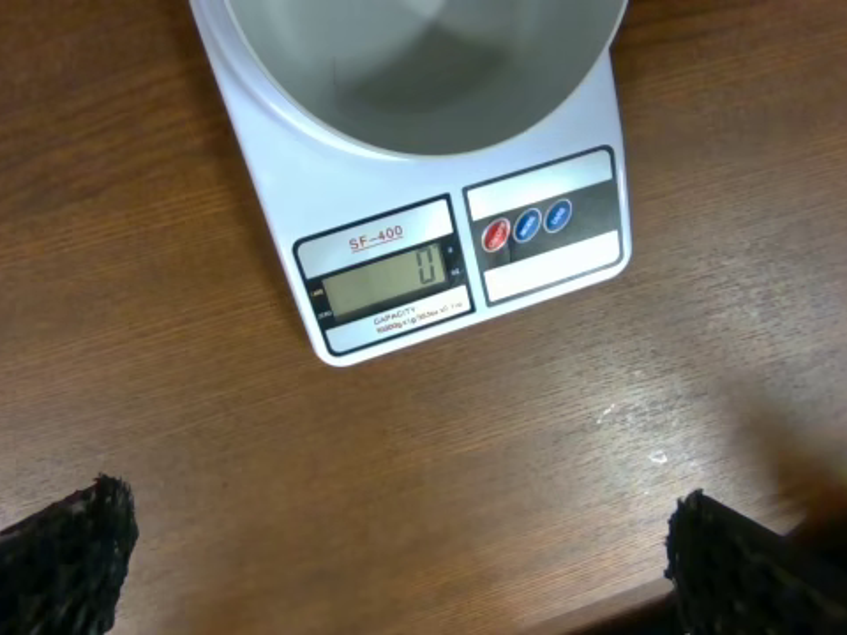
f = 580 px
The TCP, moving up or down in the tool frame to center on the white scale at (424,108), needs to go 50 millimetres up.
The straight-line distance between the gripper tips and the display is 160 millimetres.
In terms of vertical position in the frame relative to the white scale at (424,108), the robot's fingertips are further down.
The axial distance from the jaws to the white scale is 144 millimetres.
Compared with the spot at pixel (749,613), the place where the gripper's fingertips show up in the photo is higher.
